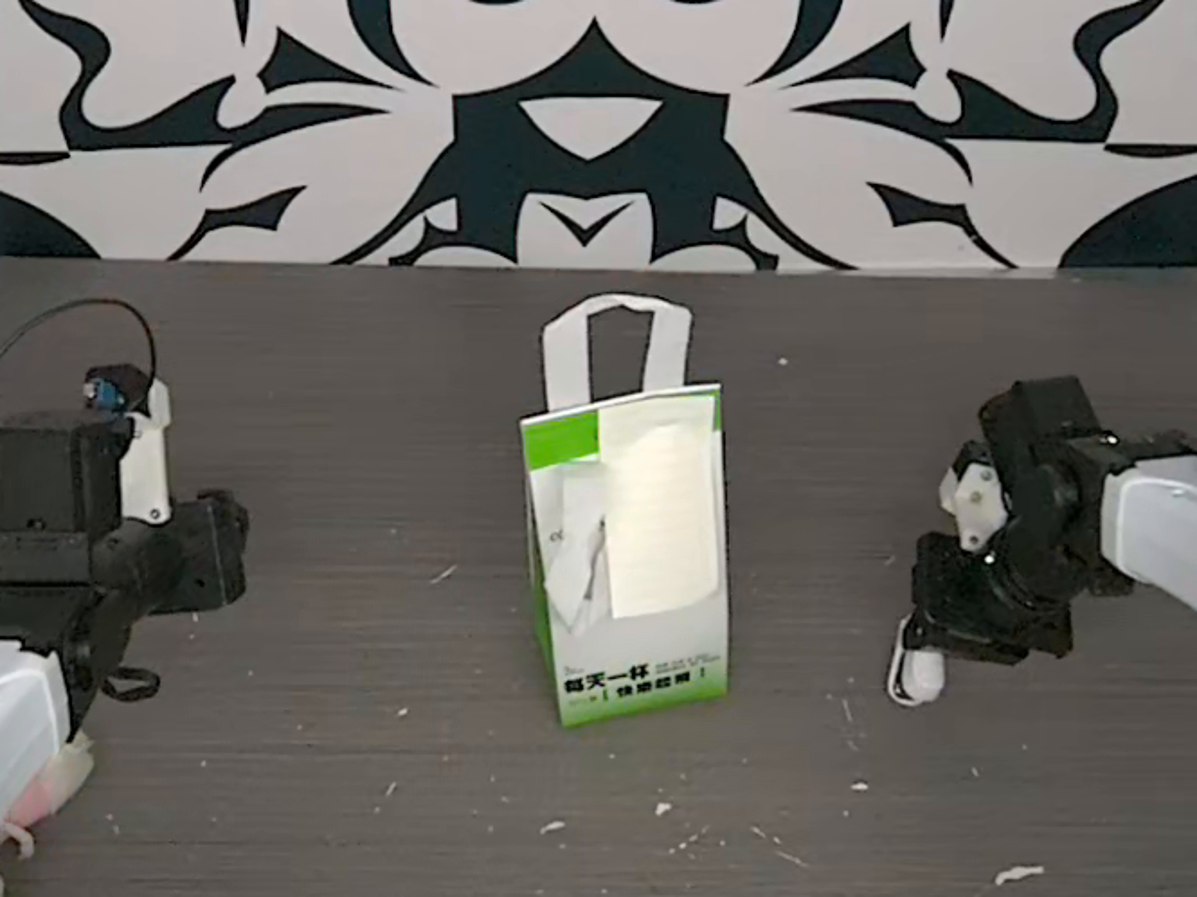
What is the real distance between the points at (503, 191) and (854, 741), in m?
0.557
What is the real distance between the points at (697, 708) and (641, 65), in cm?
51.9
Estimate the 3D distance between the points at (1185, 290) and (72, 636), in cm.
105.5
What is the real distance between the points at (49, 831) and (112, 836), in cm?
4.0
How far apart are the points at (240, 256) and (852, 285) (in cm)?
56.1
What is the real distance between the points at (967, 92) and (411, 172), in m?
0.472
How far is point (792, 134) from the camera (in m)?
1.153
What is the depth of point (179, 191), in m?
1.195
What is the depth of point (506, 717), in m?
0.958
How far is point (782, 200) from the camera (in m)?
1.218
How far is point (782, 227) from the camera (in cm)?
124.2
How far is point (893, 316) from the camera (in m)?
1.235
